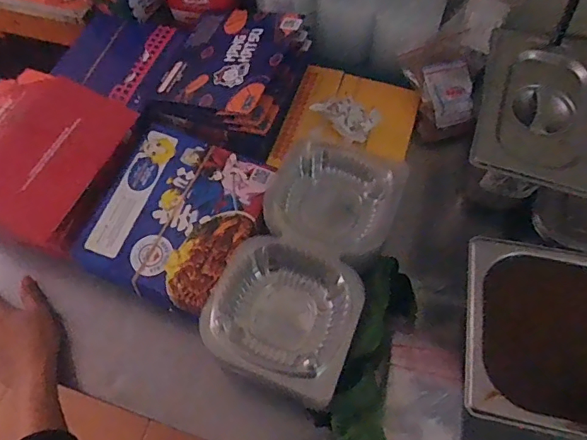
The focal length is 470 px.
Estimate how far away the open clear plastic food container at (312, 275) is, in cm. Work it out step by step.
Endpoints: (342, 144), (257, 382)
Actual span ≈ 24.6 cm
Span in the image = sqrt((342 - 257)^2 + (382 - 144)^2) = 253 px
Distance = focal length * actual span / span in the image = 470 * 24.6 / 253 = 45.7 cm
